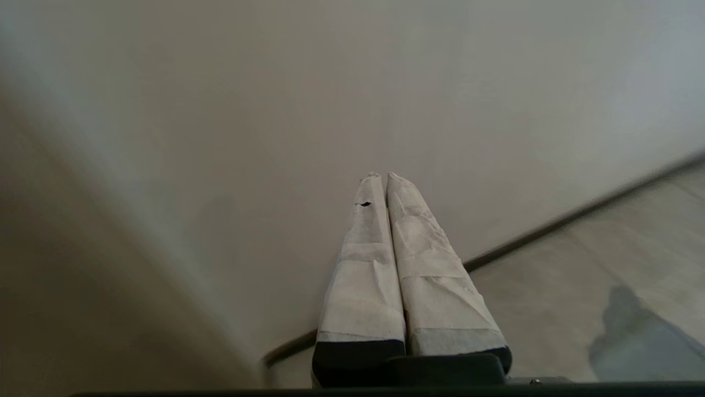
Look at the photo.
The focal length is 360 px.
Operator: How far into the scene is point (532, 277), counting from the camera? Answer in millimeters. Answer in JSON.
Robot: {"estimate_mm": 983}
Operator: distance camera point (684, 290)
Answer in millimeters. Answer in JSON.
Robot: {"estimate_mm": 824}
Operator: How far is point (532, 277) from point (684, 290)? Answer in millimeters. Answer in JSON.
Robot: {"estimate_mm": 315}
